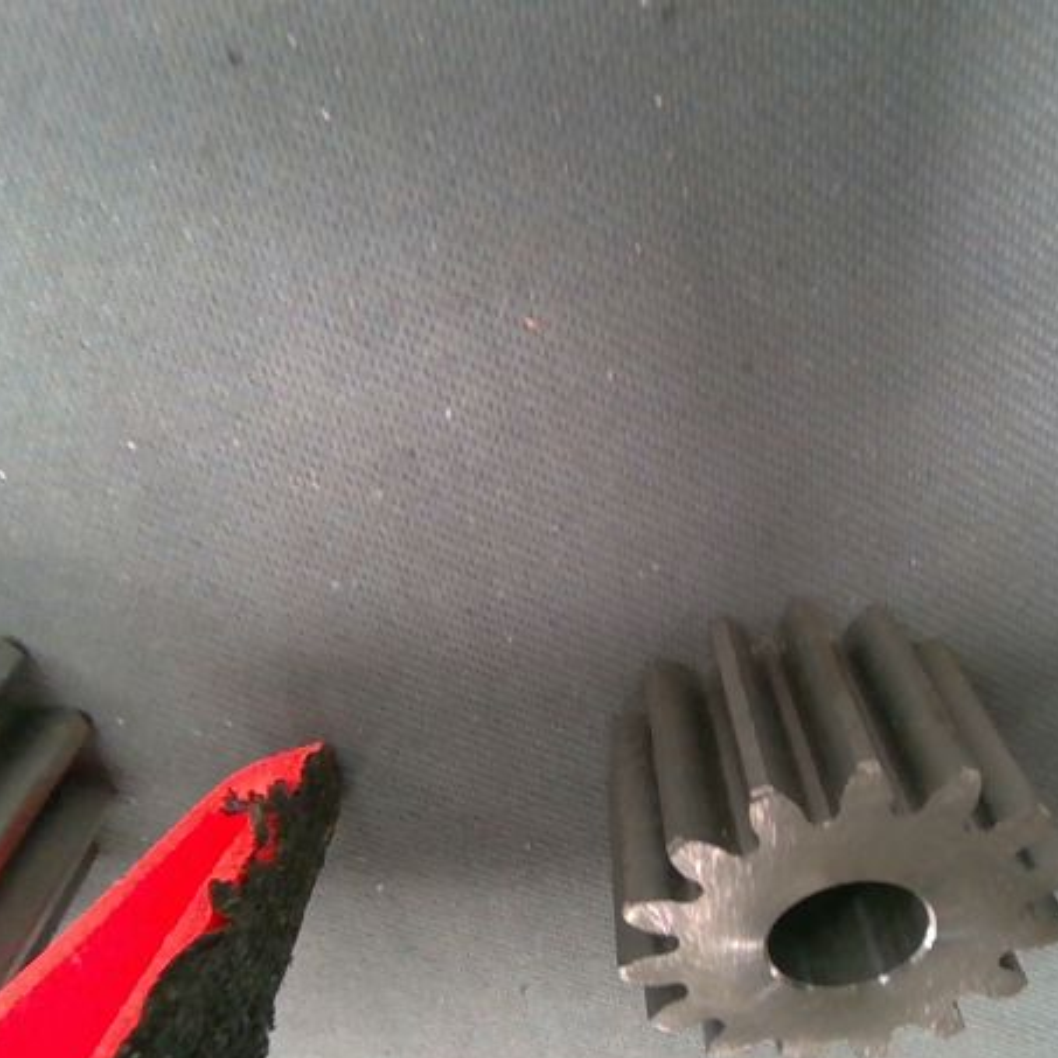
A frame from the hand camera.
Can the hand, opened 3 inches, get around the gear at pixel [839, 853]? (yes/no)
Yes
